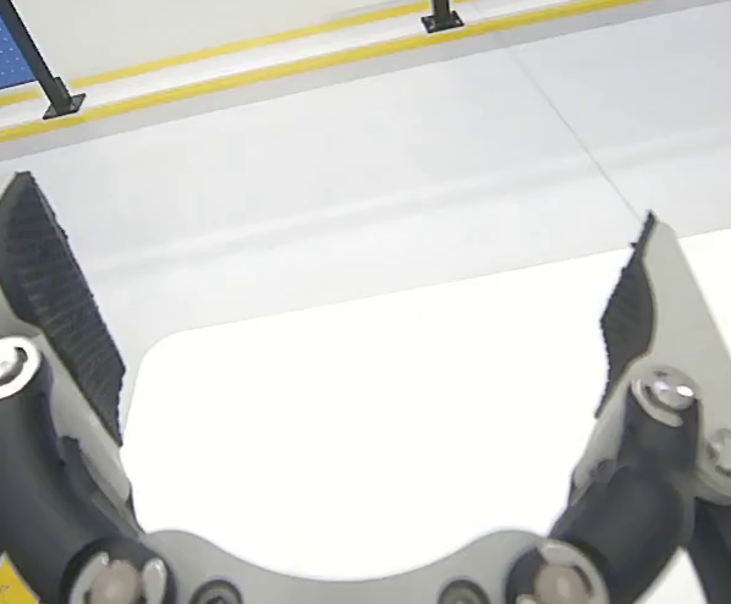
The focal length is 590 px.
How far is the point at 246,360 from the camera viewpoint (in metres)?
0.468

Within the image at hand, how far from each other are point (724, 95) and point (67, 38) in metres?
2.125

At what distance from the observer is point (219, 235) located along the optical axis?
152.5 centimetres

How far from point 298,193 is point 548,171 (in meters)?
0.654

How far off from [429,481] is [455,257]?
0.985 m

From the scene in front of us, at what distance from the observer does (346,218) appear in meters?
1.479

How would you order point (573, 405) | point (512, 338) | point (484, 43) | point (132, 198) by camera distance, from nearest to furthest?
point (573, 405), point (512, 338), point (132, 198), point (484, 43)

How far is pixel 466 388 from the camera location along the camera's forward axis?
0.420 metres

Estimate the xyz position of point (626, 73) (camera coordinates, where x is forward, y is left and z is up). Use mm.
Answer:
(1627, -772, 662)

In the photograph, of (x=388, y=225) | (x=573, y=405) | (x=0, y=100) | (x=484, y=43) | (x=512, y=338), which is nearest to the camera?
(x=573, y=405)

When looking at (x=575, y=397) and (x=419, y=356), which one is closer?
(x=575, y=397)

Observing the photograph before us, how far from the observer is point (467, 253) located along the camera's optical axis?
1.330 m

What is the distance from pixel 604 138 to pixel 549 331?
4.073ft

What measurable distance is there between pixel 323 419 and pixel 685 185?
1.253 metres

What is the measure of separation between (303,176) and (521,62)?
31.14 inches

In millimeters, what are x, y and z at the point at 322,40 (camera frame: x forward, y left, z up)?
(2006, 159, 942)

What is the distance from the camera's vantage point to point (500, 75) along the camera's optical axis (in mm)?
1727

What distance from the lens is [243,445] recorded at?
16.66 inches

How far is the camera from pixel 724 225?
123.7 centimetres

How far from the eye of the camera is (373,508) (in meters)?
0.381

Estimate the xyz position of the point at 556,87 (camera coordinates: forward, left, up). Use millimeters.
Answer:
(1643, -566, 625)

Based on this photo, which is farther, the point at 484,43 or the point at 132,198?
the point at 484,43
